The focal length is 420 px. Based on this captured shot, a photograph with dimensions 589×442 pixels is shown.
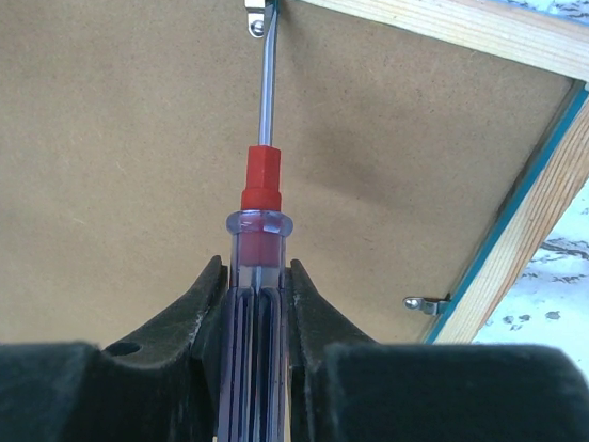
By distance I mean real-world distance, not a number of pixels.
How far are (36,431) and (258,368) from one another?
0.083 metres

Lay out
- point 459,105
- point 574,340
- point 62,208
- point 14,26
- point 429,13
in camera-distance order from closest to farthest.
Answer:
1. point 429,13
2. point 459,105
3. point 14,26
4. point 574,340
5. point 62,208

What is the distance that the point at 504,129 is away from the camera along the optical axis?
0.527ft

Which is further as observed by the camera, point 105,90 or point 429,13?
point 105,90

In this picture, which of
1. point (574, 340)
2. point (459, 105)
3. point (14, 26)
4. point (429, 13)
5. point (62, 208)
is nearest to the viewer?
point (429, 13)

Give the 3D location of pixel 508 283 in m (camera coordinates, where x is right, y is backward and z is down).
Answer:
(0.092, -0.183, 0.027)

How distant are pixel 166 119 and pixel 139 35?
37 millimetres

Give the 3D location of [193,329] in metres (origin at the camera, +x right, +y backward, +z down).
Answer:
(-0.020, -0.082, 0.021)

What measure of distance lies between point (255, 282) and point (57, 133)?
15.4cm

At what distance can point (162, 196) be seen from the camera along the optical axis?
21.3 cm

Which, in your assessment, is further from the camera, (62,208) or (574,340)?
(62,208)

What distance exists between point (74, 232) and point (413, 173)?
194 mm

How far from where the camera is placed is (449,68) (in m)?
0.153

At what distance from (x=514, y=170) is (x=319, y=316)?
0.120 metres

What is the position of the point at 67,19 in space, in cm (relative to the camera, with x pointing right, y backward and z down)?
(-9.9, -17.4, -8.7)

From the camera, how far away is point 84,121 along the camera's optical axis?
0.200 metres

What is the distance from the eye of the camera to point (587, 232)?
174 millimetres

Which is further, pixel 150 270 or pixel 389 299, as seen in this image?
pixel 150 270

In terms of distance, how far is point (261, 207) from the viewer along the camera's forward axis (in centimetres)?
13.0

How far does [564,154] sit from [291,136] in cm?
10.3

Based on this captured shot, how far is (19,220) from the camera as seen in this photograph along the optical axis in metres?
0.250

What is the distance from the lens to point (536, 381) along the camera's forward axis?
3.2 cm

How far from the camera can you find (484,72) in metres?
0.152
